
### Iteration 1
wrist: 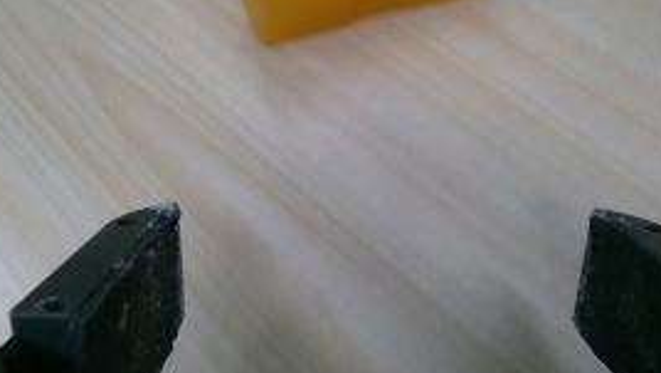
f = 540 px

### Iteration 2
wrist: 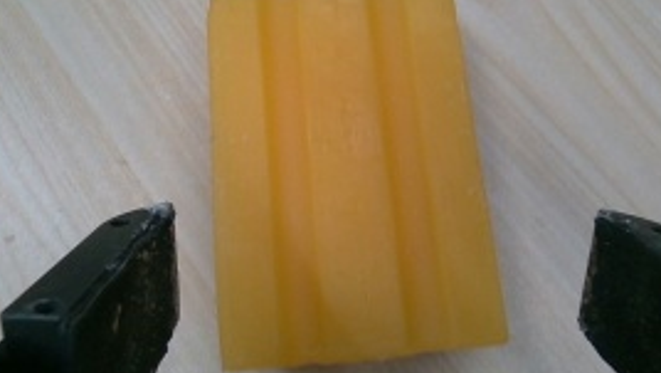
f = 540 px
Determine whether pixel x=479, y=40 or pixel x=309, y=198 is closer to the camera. Pixel x=309, y=198.
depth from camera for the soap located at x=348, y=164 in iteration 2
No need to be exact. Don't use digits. One hundred forty millimetres.
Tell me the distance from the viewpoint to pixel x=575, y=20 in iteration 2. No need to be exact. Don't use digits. One hundred eighty-nine millimetres.
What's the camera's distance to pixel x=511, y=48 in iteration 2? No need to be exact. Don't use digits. One hundred eighty-five millimetres.
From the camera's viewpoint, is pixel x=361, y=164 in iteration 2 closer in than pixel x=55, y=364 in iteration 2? No.
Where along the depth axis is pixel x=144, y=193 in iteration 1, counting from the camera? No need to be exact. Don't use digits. One hundred thirty-four millimetres.
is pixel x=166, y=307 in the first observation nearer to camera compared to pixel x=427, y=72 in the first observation Yes.
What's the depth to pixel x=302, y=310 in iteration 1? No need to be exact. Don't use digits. One hundred twenty-one millimetres.
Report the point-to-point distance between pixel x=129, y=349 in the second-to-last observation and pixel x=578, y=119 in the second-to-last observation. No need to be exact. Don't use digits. One hundred nineteen millimetres.
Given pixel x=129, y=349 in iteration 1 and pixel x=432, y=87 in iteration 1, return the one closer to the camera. Pixel x=129, y=349 in iteration 1.
